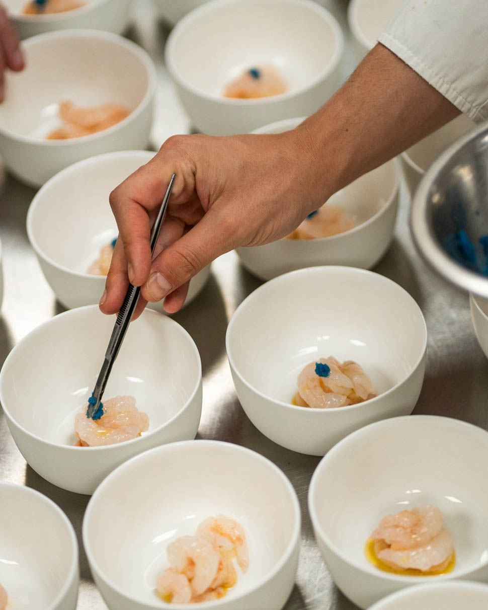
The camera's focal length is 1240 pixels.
Any idea how far the tweezer ridged grip at (126,305) is from the pile of shrimp at (204,562)? No need to be exact.

19 centimetres.

Less than 200 centimetres between the lens and the tweezer ridged grip at (126,305)? Yes or no?

Yes.

What depth does the camera see the peeled shrimp at (414,540) at? No need to be exact.

73 centimetres.

what is distance of point (6,209) to the camera
No need to be exact.

104 centimetres.

